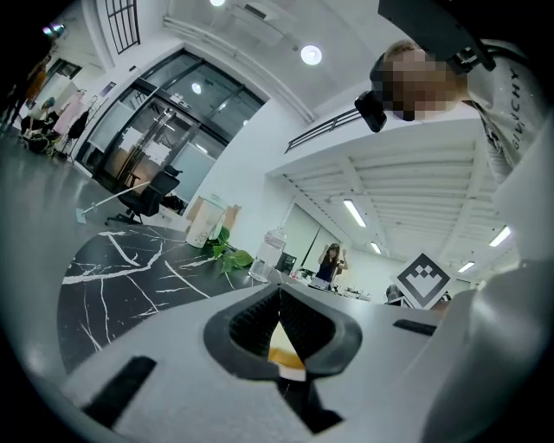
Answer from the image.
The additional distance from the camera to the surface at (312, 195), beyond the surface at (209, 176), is 1.23 m.
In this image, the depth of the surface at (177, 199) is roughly 2.32 m.
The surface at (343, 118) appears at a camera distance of 2.12 m.
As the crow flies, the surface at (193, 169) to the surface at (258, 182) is 1.64 m.
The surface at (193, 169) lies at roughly 2.68 m from the camera.
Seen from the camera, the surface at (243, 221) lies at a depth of 3.19 m.
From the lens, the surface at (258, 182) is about 3.29 m away.
